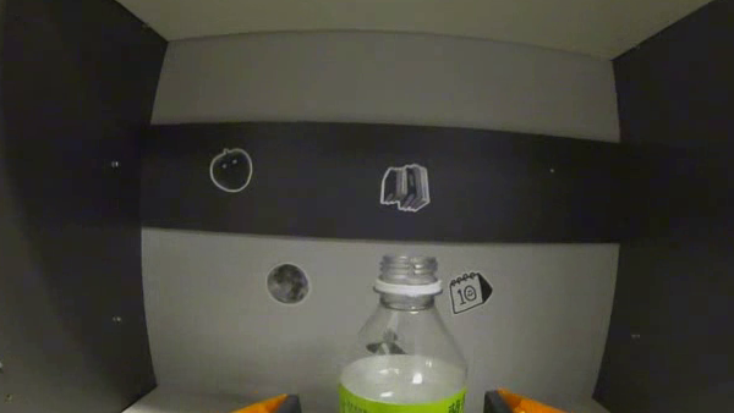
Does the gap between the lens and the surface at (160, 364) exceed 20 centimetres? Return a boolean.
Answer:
true
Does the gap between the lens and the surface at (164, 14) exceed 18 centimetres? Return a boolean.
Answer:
true
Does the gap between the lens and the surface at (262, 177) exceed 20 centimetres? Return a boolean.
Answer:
true
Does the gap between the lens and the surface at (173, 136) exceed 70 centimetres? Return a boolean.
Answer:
false
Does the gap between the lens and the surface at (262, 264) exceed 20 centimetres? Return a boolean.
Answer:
true
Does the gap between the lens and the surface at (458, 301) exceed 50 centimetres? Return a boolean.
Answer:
false
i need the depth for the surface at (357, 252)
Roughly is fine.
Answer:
That's 33 centimetres.
